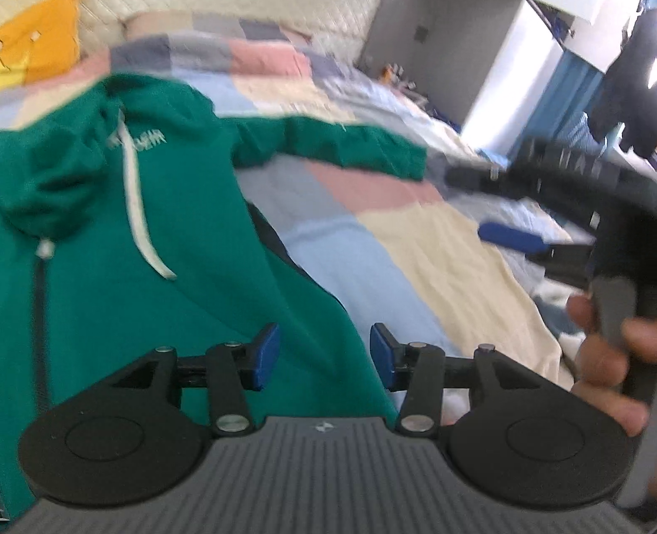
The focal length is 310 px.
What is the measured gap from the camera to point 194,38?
0.613 meters

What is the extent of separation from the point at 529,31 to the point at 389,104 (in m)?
1.010

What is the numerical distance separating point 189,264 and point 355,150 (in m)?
0.386

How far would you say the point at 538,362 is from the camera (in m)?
0.312

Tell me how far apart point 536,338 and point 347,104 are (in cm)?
71.8

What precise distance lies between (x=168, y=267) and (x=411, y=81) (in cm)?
163.8

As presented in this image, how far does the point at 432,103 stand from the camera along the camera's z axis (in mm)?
1392

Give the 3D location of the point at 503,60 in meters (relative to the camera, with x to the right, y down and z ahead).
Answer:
(0.815, -0.947, 1.041)

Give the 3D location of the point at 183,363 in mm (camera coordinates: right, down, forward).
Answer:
(-48, 33, 93)

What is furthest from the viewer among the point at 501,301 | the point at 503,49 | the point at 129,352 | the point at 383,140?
the point at 503,49

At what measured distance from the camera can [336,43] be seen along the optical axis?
1.098m

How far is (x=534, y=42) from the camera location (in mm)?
998

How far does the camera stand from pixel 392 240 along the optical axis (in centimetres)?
41.0

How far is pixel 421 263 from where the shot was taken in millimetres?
392

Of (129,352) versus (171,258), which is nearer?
(129,352)

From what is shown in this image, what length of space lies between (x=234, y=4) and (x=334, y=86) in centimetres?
53.9

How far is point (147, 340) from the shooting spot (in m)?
0.212

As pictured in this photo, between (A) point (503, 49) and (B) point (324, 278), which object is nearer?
(B) point (324, 278)

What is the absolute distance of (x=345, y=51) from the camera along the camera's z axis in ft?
3.770

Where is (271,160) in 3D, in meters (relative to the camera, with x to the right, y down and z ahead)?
(-0.090, -0.170, 0.475)

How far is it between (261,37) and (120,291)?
970 mm

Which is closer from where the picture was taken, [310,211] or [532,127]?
[310,211]

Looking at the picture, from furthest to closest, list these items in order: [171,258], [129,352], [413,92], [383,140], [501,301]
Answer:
[413,92] → [383,140] → [501,301] → [171,258] → [129,352]
